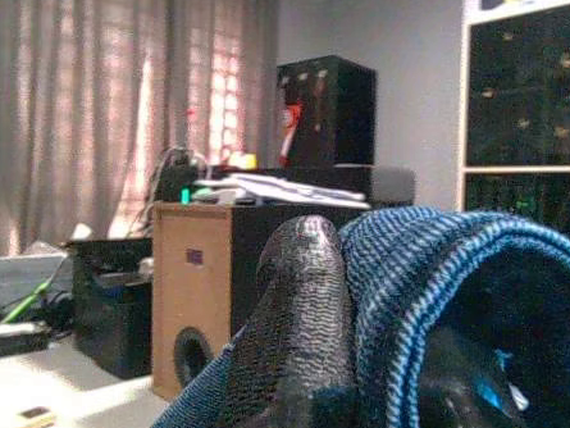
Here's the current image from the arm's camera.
1. For this photo, is the point at (36, 319) or the point at (506, 274) closer to the camera?
point at (506, 274)
2. I'd like the distance from the camera to the point at (208, 263). Answer in inches. Just the number.
32.9
3. I'd like the distance from the camera to the point at (569, 405). Answer in inches. Just the number.
3.0
4. How far off is the point at (179, 274) from whoever took this picture in inches? Just the number.
34.8
5. what depth is the point at (169, 240) at
Answer in inches. Just the number.
35.5
6. Estimate depth: the point at (278, 185). Answer in inches. Just the number.
35.4
